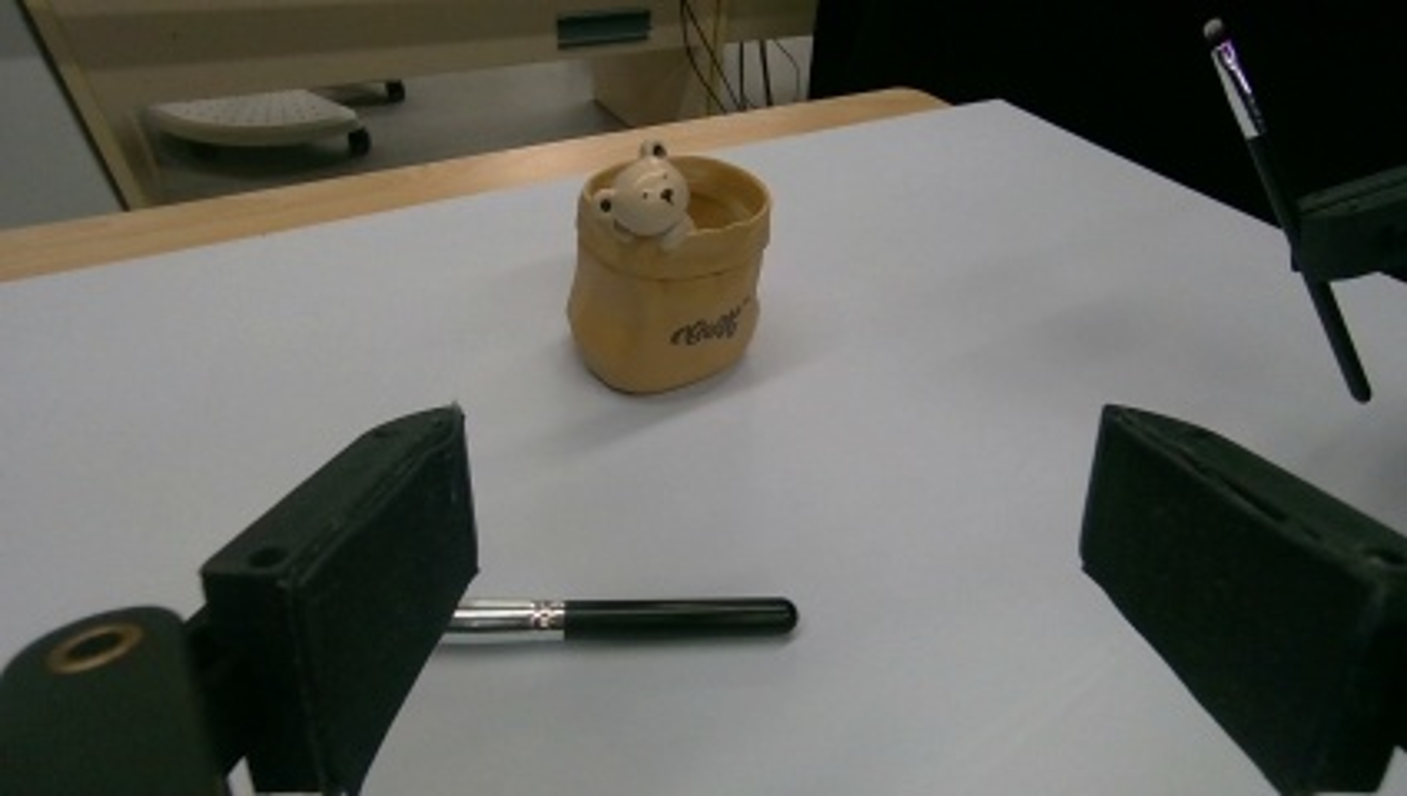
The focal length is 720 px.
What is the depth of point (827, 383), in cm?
33.1
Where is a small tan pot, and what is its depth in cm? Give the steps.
Location: (662, 306)
Opposite edges: (579, 266), (754, 283)
Size in the image = √((754 − 579)² + (283 − 266)²) = 176 px
True size ≈ 7.1 cm
Depth = focal length × true size ÷ size in the image = 720 × 7.1 ÷ 176 = 29.0 cm
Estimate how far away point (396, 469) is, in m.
0.077
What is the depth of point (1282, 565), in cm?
6.5
